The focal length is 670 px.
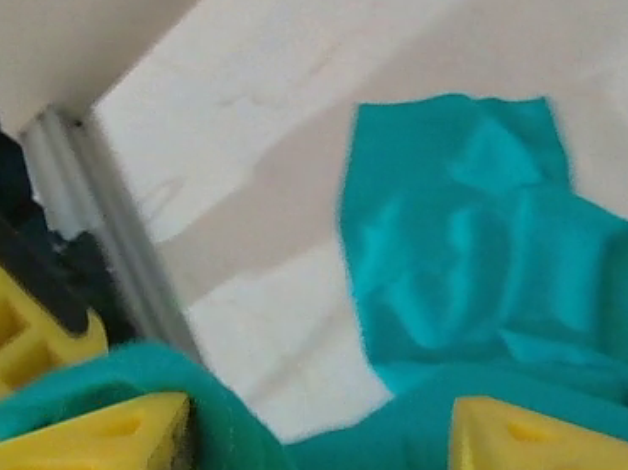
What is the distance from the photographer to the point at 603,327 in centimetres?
31.5

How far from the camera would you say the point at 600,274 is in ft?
1.047

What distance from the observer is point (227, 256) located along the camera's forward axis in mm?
502

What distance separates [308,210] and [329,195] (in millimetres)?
19

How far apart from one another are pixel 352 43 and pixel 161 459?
47.8cm

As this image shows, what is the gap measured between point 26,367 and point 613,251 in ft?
0.933

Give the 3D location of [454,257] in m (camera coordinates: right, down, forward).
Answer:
(0.080, 0.013, 0.380)

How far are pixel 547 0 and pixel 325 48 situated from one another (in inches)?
6.96

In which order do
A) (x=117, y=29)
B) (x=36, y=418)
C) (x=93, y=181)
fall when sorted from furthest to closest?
(x=117, y=29) > (x=93, y=181) > (x=36, y=418)

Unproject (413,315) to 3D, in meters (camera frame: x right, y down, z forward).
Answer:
(0.056, 0.045, 0.380)

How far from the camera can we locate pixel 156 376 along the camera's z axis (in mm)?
94

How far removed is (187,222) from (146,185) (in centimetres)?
7.2

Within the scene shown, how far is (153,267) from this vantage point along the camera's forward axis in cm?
54.0

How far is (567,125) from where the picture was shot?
39.6 centimetres

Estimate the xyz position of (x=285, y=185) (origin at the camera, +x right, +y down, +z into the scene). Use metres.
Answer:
(-0.022, -0.038, 0.499)

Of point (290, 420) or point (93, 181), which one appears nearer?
point (290, 420)

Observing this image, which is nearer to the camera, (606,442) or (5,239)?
(606,442)

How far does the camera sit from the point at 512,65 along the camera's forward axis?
1.421 feet

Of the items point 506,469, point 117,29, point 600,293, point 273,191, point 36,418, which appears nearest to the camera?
point 506,469

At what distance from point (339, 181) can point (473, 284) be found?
143 mm

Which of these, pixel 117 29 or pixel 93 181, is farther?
pixel 117 29

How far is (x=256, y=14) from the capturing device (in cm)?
59.9

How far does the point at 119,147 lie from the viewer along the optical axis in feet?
2.067
